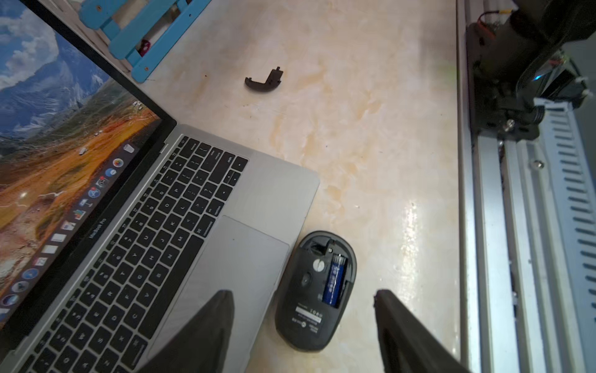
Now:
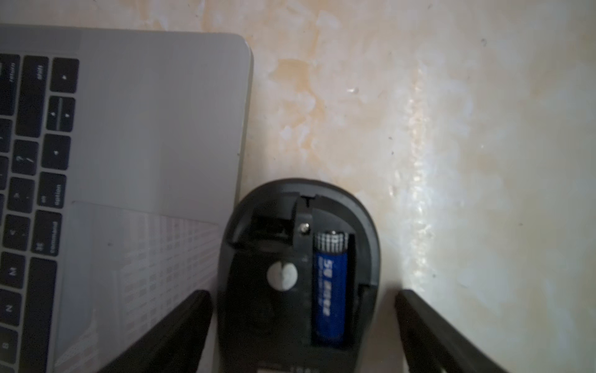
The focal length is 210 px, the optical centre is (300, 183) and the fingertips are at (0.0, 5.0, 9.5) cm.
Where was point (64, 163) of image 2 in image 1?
[225, 197]
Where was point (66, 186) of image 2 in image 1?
[222, 207]
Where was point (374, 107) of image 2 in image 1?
[365, 216]
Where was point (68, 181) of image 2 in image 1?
[224, 205]
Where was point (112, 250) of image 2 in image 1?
[234, 242]
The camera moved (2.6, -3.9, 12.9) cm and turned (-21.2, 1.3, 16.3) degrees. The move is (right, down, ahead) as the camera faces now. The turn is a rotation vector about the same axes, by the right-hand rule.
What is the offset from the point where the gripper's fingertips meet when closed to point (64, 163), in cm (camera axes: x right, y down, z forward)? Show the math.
In image 1: (225, 197)
Lens distortion: small
With the camera's turn undone = (225, 197) rotated by (21.2, -1.3, -16.3) degrees = (213, 141)
Shift in x = 213 - 64 = 149 px
Pixels from centre = 213 - 300 = -87 px
Depth = (focal length * move right - pixels from centre * move ahead) / shift = (210 * 2.6 - (-87) * 12.9) / 149 = (546 - (-1122.3)) / 149 = 1668.3 / 149 = 11.2 cm
Right of the camera = (x - centre x) * depth / focal length = (64 - 300) * 11.2 / 210 = -12.6 cm
Down from the camera = (y - centre y) * depth / focal length = (163 - 183) * 11.2 / 210 = -1.1 cm
Offset = (right, down, depth) - fingertips = (-12.6, -1.1, 11.2) - (0.0, 5.0, 9.5) = (-12.6, -6.1, 1.7) cm
Is that point where the fingertips would close? no
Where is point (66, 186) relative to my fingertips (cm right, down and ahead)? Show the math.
In image 1: (222, 207)
Lens distortion: small
With the camera's turn undone = (222, 207) rotated by (21.2, -1.3, -16.3) degrees = (215, 151)
Shift in x = 215 - 66 = 149 px
Pixels from centre = 215 - 300 = -85 px
Depth = (focal length * move right - pixels from centre * move ahead) / shift = (210 * 2.6 - (-85) * 12.9) / 149 = (546 - (-1096.5)) / 149 = 1642.5 / 149 = 11.0 cm
Right of the camera = (x - centre x) * depth / focal length = (66 - 300) * 11.0 / 210 = -12.3 cm
Down from the camera = (y - centre y) * depth / focal length = (186 - 183) * 11.0 / 210 = 0.2 cm
Offset = (right, down, depth) - fingertips = (-12.3, 0.2, 11.0) - (0.0, 5.0, 9.5) = (-12.3, -4.8, 1.5) cm
Is that point where the fingertips would close? no
